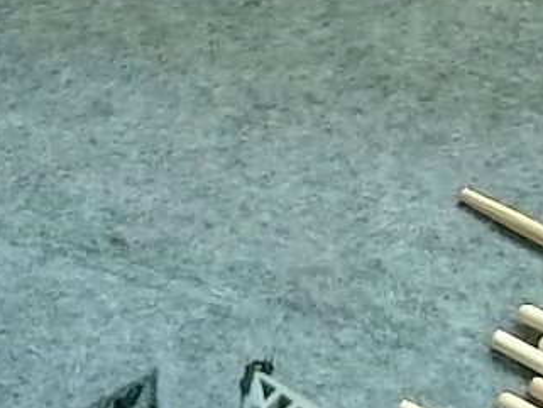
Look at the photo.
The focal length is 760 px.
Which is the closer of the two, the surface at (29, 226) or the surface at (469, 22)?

The surface at (29, 226).

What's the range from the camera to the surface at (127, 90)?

Roughly 298 millimetres.

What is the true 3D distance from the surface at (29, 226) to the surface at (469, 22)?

Roughly 187 millimetres.

